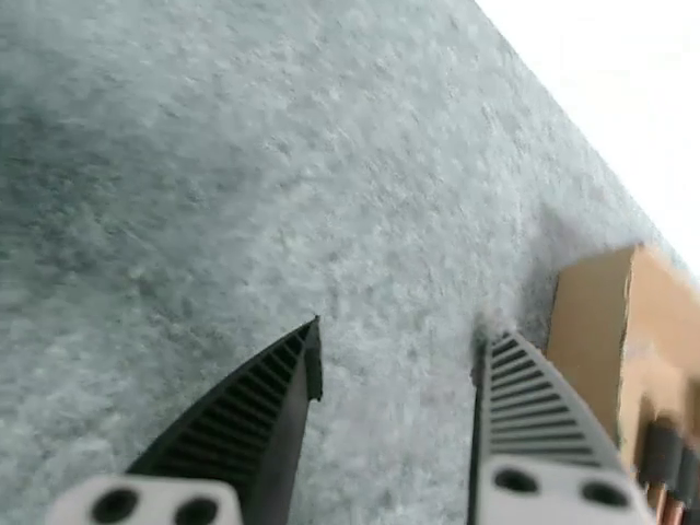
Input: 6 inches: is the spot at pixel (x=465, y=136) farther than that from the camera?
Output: Yep
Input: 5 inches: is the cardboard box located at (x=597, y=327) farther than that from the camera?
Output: Yep
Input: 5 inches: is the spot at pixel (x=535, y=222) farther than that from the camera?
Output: Yep
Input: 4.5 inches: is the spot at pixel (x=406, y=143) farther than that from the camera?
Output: Yep
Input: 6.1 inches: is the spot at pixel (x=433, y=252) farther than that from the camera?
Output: Yep
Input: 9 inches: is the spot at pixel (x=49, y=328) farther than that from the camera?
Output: Nope
